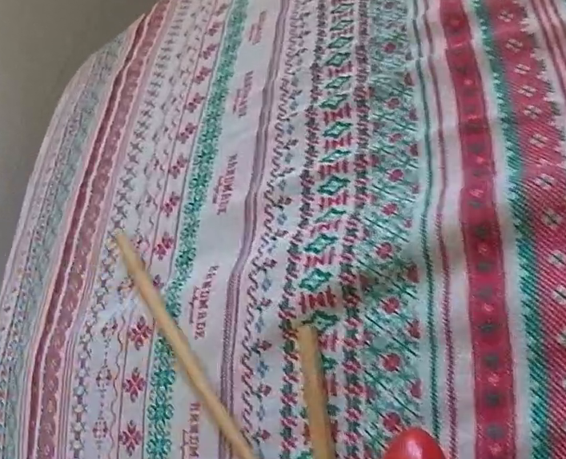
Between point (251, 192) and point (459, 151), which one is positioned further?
point (251, 192)

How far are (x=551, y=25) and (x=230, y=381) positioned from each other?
0.222 m

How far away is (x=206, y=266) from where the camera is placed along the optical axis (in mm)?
255

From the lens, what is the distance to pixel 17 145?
0.645 metres

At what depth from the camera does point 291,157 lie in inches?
10.14

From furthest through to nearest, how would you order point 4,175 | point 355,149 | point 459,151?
point 4,175 → point 355,149 → point 459,151

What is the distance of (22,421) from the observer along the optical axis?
0.315 meters

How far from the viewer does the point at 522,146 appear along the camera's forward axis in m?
0.180

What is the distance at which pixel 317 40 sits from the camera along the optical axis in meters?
0.292

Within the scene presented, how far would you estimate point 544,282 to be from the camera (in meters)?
0.149

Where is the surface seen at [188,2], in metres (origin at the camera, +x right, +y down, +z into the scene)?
(-0.099, -0.232, 0.452)

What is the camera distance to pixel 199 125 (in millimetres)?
325

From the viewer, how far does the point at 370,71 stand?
251mm

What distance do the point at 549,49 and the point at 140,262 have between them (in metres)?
0.253

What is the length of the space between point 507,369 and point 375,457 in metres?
0.056

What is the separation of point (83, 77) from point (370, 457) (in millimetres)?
548

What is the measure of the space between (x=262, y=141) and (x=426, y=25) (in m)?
0.110

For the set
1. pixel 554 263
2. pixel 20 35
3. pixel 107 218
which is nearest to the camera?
pixel 554 263

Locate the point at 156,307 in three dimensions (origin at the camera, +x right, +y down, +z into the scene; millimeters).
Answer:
(-69, 39, 258)

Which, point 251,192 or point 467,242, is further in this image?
point 251,192

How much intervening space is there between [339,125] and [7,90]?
61.9 centimetres

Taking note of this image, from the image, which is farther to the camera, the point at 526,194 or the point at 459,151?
the point at 459,151

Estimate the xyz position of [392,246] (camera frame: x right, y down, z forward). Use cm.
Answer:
(4.1, 0.6, 18.3)
